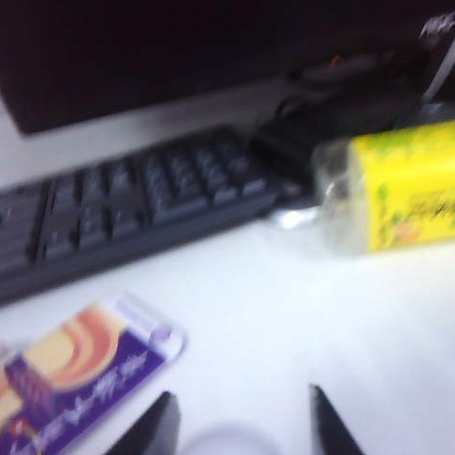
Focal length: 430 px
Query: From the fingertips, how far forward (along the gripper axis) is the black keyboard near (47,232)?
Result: 17.0cm.
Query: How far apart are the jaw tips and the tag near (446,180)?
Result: 16.4cm.
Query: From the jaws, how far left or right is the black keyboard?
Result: 14.1cm to the left.
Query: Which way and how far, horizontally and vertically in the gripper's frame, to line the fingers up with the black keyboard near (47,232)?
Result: 14.1cm to the left / 5.4cm down.
